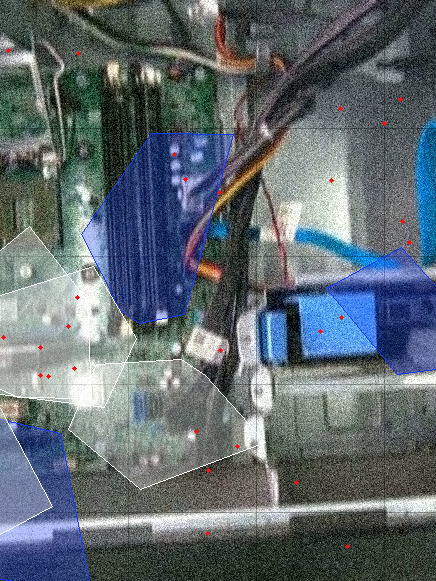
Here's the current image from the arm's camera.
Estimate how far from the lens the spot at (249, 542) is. 15.9 centimeters or so.
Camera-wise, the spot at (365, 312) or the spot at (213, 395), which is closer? The spot at (365, 312), by the look of it.
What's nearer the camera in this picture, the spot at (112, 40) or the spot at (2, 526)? The closer one is the spot at (2, 526).
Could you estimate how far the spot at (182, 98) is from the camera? It's about 33.5 centimeters away.
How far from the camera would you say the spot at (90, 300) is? About 32.8 centimeters from the camera.
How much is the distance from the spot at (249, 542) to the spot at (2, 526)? They're about 8.1 centimeters apart.
